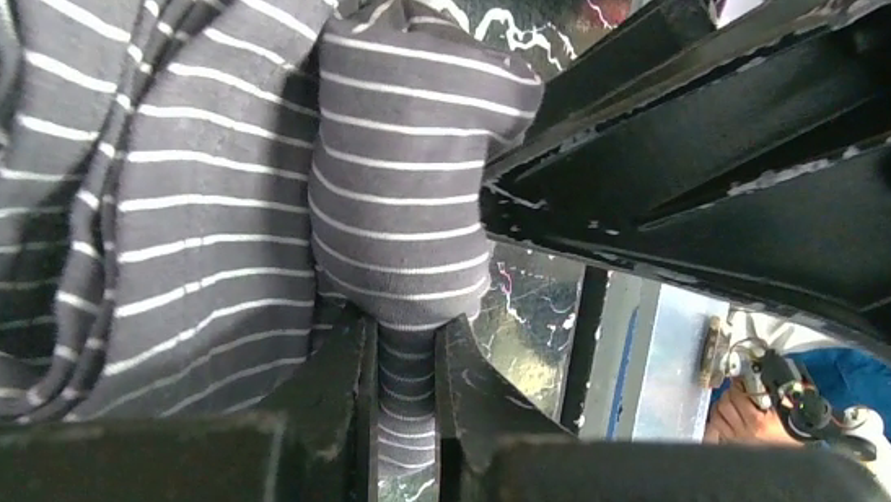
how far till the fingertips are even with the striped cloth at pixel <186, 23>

That'd be 0.005 m.

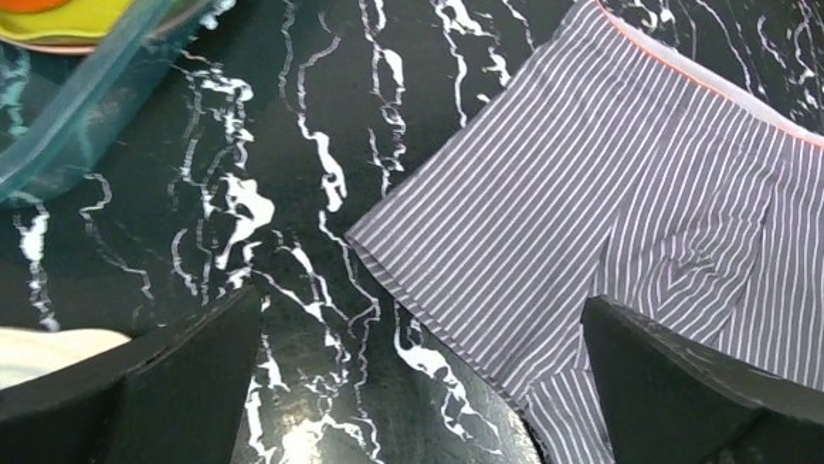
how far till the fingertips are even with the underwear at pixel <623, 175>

That'd be 0.177 m.

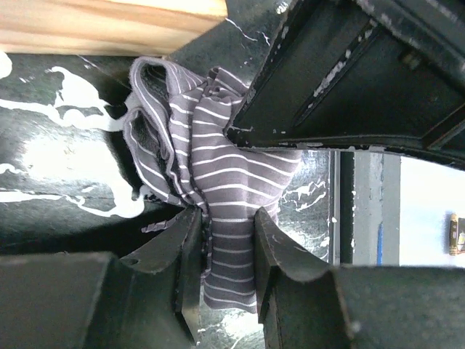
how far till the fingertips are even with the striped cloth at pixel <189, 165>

That'd be 0.006 m.

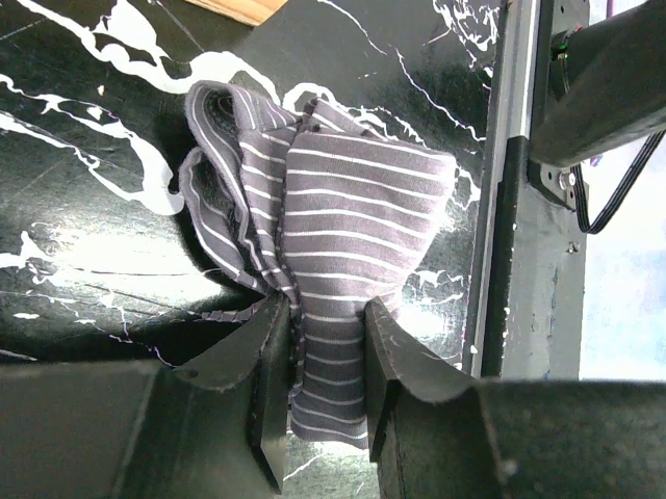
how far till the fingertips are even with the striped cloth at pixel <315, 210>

That'd be 0.009 m.

